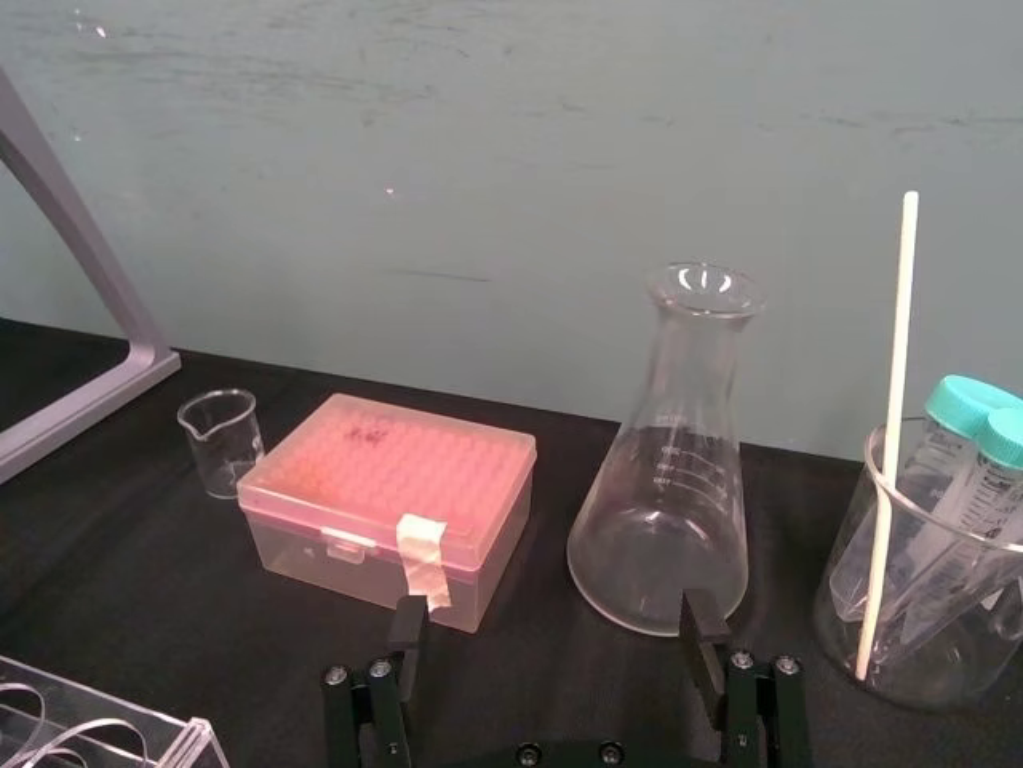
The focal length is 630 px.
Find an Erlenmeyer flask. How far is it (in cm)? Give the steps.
Position in the image: (662, 479)
Edges: (653, 635), (672, 264)
Size in pixels = √((672 − 653)² + (635 − 264)²) = 371 px
Real size ≈ 16.0 cm
Distance = focal length × real size ÷ size in pixels = 630 × 16.0 ÷ 371 = 27.2 cm
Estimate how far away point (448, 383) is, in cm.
77.1
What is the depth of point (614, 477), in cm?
26.5
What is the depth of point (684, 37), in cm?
51.4
